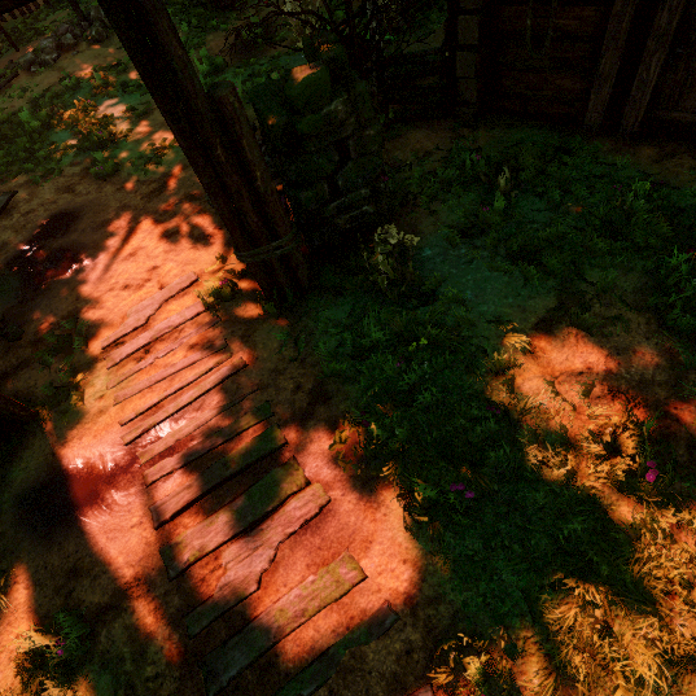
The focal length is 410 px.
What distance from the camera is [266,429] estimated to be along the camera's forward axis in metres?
4.18

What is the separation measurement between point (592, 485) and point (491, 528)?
0.84 metres

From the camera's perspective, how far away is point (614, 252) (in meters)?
4.44

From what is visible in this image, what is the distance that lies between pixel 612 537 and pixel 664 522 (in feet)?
1.22

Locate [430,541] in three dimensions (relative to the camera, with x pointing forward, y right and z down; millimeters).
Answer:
(3286, 665, 1554)

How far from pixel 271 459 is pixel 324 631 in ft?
4.99

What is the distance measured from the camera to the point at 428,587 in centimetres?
313

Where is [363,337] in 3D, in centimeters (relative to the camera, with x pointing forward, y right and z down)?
(433, 16, -10)

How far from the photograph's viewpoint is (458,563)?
10.3ft

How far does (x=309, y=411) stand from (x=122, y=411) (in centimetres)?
227

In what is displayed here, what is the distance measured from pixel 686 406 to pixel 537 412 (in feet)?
3.80

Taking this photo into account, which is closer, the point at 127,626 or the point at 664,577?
the point at 664,577

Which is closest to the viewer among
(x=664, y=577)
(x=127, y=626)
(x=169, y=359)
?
(x=664, y=577)

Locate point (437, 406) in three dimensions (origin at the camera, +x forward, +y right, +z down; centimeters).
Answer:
(371, 80, 53)

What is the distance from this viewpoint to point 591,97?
215 inches

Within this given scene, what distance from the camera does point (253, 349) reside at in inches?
191

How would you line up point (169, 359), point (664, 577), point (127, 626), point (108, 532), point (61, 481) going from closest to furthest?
point (664, 577), point (127, 626), point (108, 532), point (61, 481), point (169, 359)

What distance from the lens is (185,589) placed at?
351cm

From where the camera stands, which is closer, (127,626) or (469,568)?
(469,568)

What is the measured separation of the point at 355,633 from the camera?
10.1 ft

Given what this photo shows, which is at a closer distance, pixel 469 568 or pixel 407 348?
pixel 469 568

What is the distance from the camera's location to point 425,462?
11.2 feet

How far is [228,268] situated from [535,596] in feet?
16.6
